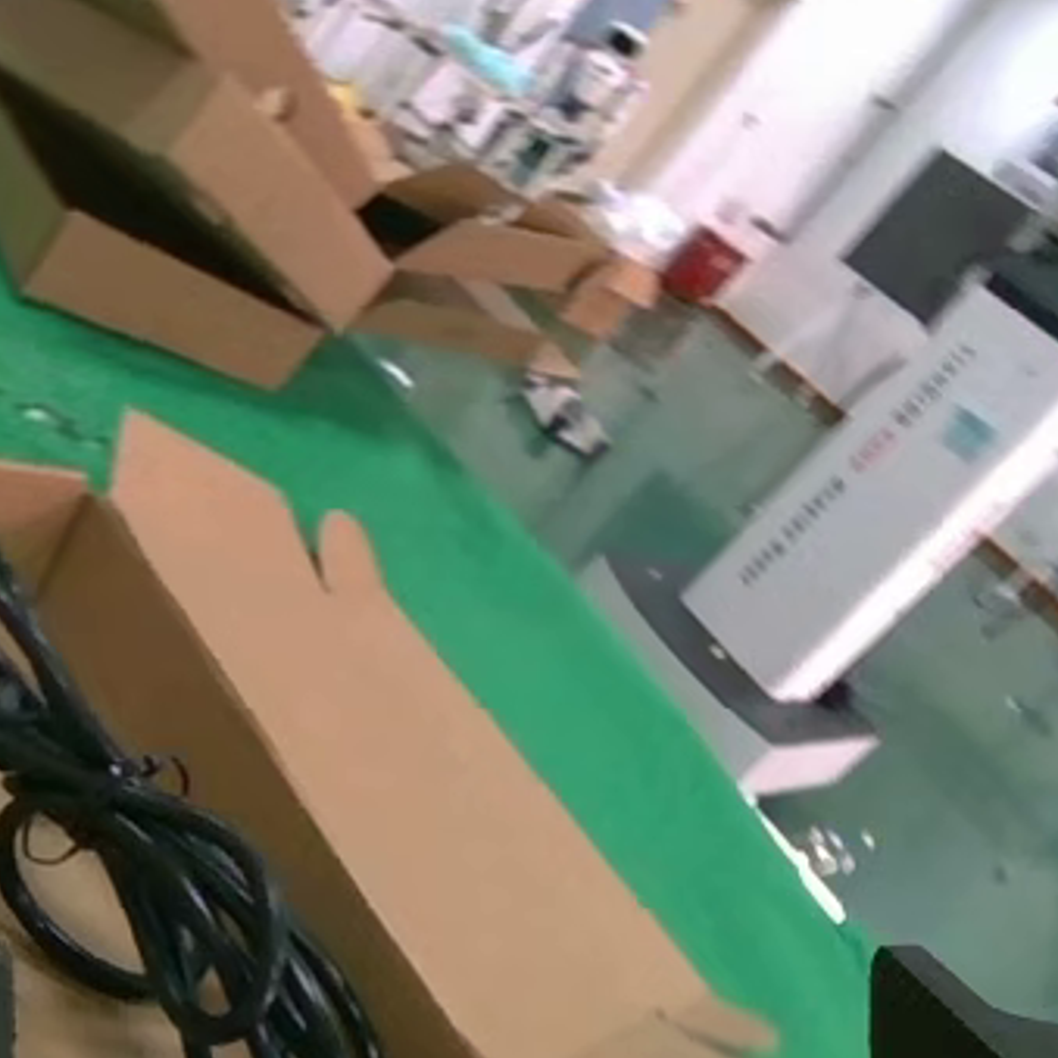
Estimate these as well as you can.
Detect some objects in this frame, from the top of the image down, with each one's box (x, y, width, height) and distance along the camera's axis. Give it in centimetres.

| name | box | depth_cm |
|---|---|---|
| open cardboard box | [362, 162, 247, 128] | 74.1 |
| open cardboard box | [356, 275, 221, 100] | 78.0 |

